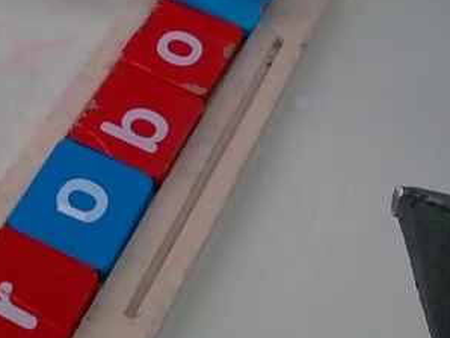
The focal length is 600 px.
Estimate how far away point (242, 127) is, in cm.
18.9
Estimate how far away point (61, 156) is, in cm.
17.4
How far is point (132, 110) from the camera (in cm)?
18.2
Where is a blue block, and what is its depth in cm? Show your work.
Location: (83, 204)
Edges: (35, 178), (133, 229)
Apparent span = √((133 - 35)² + (229 - 178)²) = 110 px
True span ≈ 3.1 cm
Depth = focal length × true span / apparent span = 600 × 3.1 / 110 = 16.9 cm
